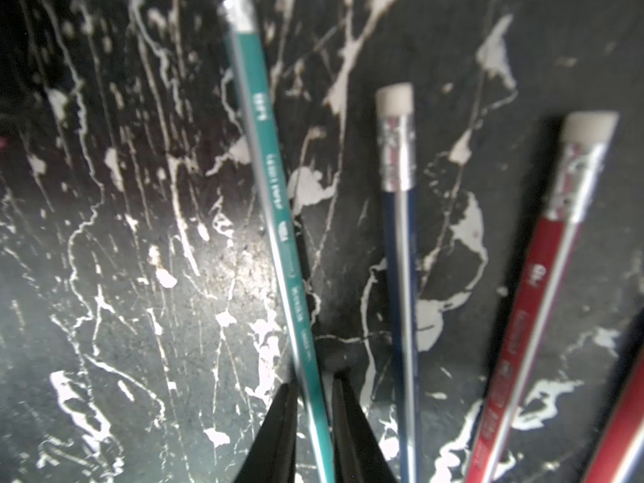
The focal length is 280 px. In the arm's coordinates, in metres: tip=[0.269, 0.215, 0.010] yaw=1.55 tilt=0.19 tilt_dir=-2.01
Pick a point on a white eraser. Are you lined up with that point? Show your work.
White eraser: pixel (394, 95)
Spot straight below the gripper: (317, 397)
Error right in the picture ≈ 0.016 m
Error up in the picture ≈ 0.087 m
Picture right, in the arm's axes = (cos(yaw), sin(yaw)) = (cos(1.55), sin(1.55)) = (0.021, 1.000)
Picture up, in the arm's axes = (-sin(yaw), cos(yaw)) = (-1.000, 0.021)
Move = error right · picture right + error up · picture up = 0.016 · (0.021, 1.000) + 0.087 · (-1.000, 0.021) = (-0.087, 0.018) m
Target = tip + move = (0.269, 0.215) + (-0.087, 0.018) = (0.182, 0.233) m
Distance to move = √((-0.087)² + 0.018²) = 0.089 m
Lined up (within 0.02 m)? 0.089 ≥ 0.02, so no
